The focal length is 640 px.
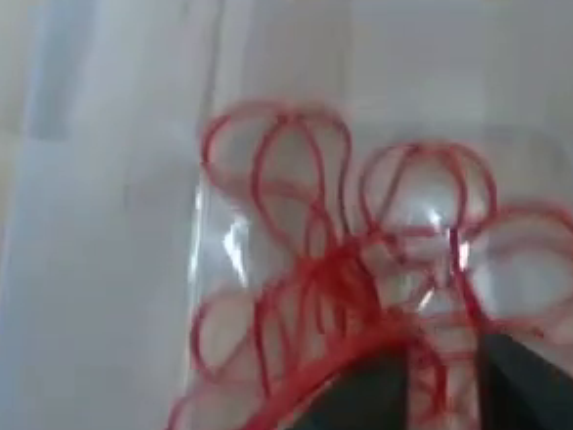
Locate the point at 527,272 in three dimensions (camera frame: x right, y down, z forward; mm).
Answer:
(71, 17, 178)

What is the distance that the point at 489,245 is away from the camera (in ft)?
0.60

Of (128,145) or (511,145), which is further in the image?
(128,145)

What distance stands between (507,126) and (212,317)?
0.356ft

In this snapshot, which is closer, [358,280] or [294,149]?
[358,280]

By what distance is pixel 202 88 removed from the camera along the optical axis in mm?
217

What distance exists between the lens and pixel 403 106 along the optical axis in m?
0.20

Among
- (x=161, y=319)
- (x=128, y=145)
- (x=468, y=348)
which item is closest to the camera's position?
(x=468, y=348)

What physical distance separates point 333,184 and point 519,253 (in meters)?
0.06

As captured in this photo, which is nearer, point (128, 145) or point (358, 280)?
point (358, 280)

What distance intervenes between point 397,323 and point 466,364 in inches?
0.89

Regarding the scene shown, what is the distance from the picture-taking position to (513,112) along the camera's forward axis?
0.20 m

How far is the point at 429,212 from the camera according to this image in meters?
0.19

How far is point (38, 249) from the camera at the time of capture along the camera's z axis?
207mm

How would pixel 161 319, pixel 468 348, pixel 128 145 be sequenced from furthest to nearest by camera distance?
pixel 128 145 > pixel 161 319 > pixel 468 348

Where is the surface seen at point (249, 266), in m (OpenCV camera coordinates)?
(-0.010, 0.016, 0.193)

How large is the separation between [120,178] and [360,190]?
0.08 m

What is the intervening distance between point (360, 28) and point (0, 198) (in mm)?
127

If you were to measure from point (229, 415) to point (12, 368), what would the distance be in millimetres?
67

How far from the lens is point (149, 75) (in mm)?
222

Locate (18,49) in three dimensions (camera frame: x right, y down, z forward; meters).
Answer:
(-0.088, -0.055, 0.234)

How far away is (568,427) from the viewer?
2.56 inches

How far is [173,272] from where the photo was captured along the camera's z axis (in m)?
0.20
